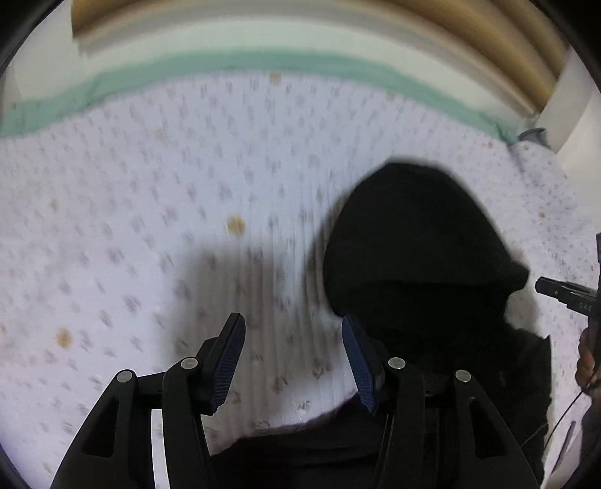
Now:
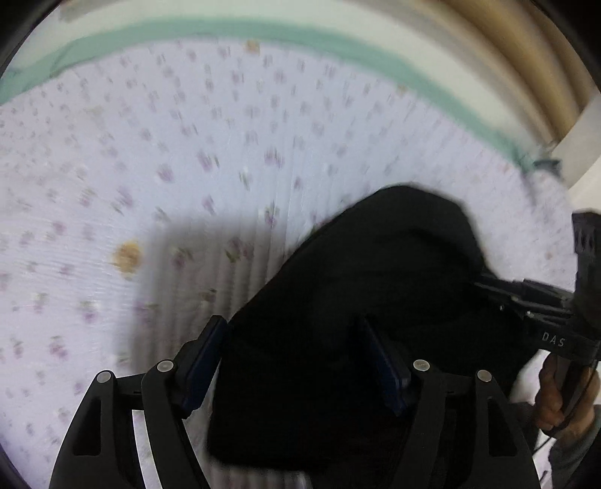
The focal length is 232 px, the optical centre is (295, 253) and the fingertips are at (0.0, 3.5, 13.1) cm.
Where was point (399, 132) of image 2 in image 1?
[393, 130]
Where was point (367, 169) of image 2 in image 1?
[373, 162]
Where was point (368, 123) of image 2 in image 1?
[369, 127]
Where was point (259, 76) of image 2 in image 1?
[286, 102]
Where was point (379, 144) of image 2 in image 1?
[380, 142]
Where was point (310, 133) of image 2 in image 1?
[331, 142]
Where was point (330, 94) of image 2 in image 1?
[338, 110]
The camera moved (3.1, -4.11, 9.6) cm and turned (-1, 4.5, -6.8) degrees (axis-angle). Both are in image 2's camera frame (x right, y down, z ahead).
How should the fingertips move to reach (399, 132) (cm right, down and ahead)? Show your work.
Match in image 1: (393, 130)
Lens distortion: too large to triangulate
Estimated depth ≈ 23.8 cm
Right of the camera ≈ 12.9 cm
Down from the camera ≈ -15.0 cm
From the fingertips = (right, down, depth) - fingertips = (12.9, -15.0, 23.8) - (0.0, 3.5, 13.1) = (12.9, -18.5, 10.7) cm
If I closed now, would that point be between the fingertips? no
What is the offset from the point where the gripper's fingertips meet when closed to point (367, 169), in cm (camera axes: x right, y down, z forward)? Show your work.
Match in image 1: (373, 162)
Lens distortion: small
Without the rotation = (373, 162) rotated by (1, -4.5, 6.8) degrees = (364, 168)
Parallax in x = 364 - 367 = -3 px, too small to triangulate
Estimated depth ≈ 19.4 cm
Right of the camera ≈ 6.5 cm
Down from the camera ≈ -7.6 cm
From the fingertips = (right, down, depth) - fingertips = (6.5, -7.6, 19.4) - (0.0, 3.5, 13.1) = (6.5, -11.1, 6.3) cm
If I closed now, would that point be between the fingertips? no
